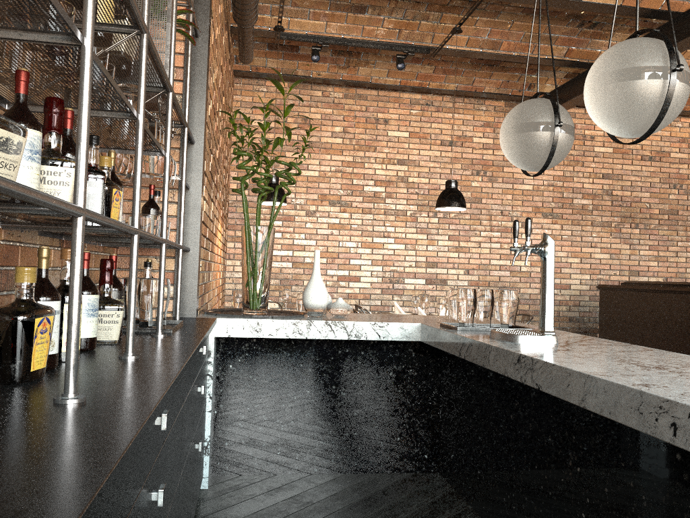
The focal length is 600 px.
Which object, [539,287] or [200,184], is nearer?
[200,184]

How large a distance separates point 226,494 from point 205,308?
4.33 feet

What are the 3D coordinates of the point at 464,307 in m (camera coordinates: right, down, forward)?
(0.61, 0.24, 3.03)

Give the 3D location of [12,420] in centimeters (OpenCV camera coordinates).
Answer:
(-54, 26, 97)

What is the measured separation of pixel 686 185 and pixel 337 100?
499 centimetres

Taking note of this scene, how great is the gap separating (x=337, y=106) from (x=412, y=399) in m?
4.88

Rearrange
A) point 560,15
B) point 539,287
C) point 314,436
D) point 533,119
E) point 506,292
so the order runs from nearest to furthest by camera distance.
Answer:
point 533,119 < point 506,292 < point 314,436 < point 560,15 < point 539,287

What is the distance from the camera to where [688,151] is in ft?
27.3

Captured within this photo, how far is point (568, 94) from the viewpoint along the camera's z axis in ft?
23.1

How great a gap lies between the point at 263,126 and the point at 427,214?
4597 mm

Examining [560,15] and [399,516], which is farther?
[560,15]

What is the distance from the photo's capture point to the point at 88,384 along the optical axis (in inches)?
50.4

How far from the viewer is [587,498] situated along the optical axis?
202 cm

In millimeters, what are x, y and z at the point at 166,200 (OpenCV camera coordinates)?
(-668, -219, 2240)

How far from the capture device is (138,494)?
117 cm

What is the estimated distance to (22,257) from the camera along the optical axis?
1.81 meters

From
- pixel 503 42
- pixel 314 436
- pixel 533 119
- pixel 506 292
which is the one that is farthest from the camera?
pixel 503 42

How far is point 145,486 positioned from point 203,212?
236 centimetres

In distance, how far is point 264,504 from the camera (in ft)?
9.75

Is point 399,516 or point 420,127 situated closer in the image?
point 399,516

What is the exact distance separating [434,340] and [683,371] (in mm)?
1396

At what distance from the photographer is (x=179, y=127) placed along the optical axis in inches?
110

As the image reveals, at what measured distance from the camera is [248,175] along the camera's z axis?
3561mm
